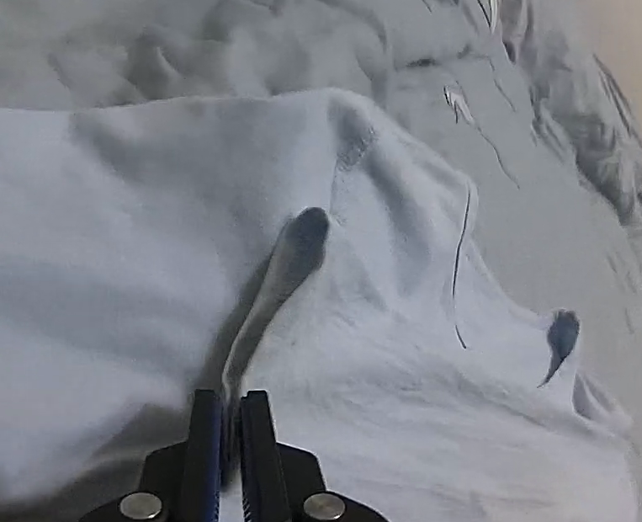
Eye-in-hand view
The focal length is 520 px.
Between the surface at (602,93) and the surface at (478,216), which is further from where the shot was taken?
surface at (602,93)
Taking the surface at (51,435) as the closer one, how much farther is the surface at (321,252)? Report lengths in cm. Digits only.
6.2
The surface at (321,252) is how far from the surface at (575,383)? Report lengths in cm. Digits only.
26.9
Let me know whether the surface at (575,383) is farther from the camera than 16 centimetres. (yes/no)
Yes.
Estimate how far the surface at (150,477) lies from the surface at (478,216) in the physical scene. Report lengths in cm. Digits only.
27.6
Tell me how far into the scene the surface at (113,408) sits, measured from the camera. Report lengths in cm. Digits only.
11.9
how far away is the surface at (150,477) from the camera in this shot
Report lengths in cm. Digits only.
8.6
